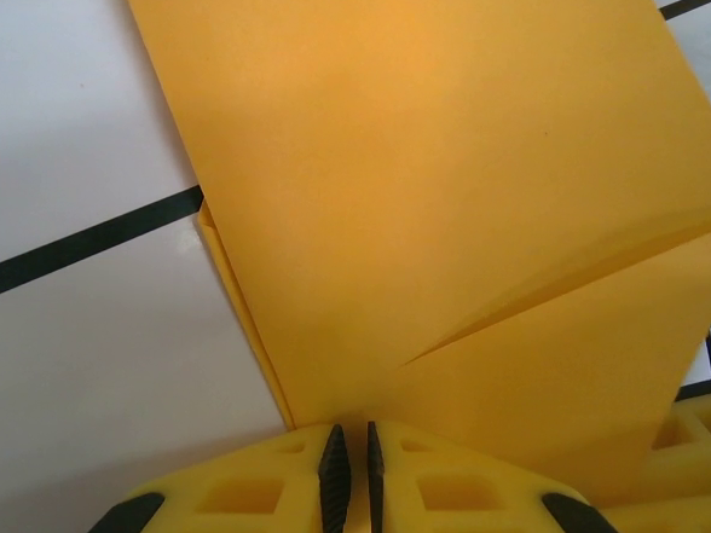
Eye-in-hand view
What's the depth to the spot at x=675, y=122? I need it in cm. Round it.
That's 13 cm.
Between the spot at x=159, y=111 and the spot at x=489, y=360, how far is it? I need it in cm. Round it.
Best guess: 8 cm.
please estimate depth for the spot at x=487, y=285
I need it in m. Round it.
Roughly 0.10 m.
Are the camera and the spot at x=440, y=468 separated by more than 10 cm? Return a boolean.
False
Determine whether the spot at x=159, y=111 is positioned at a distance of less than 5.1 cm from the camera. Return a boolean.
False
